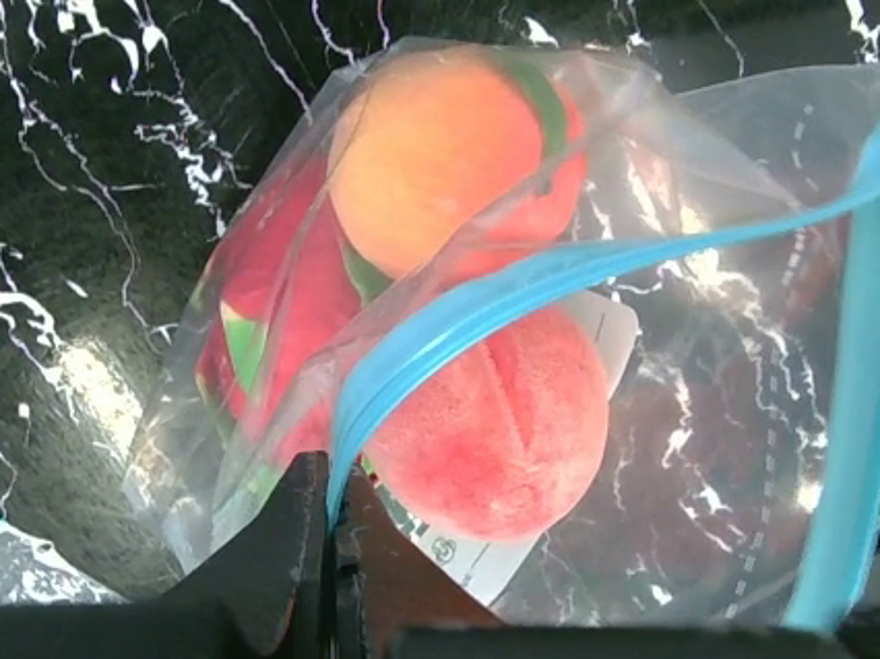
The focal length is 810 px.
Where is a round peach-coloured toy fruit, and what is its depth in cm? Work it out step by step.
Location: (494, 447)
Endpoints: (411, 511), (601, 368)
Apparent size = sqrt((601 - 411)^2 + (511 - 368)^2) = 238 px
True size: about 6.4 cm
Depth = focal length * true size / apparent size = 810 * 6.4 / 238 = 21.8 cm
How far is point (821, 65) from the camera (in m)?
0.365
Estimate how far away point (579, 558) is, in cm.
39.5
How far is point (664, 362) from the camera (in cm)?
38.7
